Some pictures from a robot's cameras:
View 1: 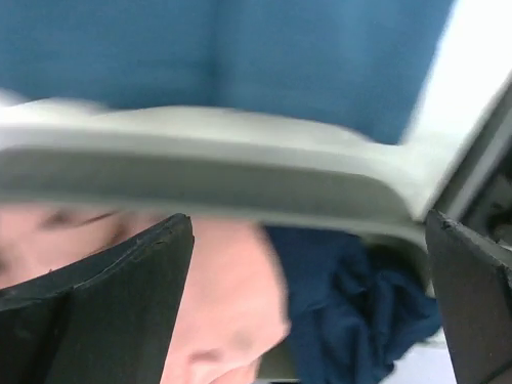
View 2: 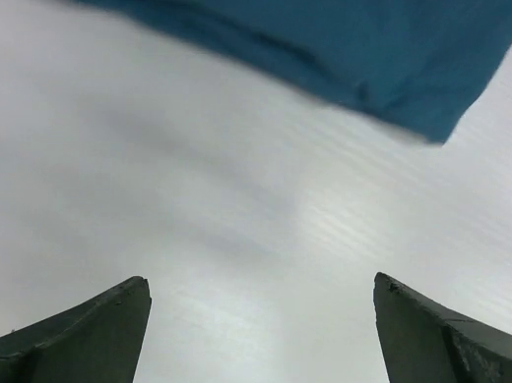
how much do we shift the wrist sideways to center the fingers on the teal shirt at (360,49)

right 1.9in

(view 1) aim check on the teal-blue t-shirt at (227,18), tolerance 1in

no

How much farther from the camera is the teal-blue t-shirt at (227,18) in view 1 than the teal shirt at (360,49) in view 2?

1.1in

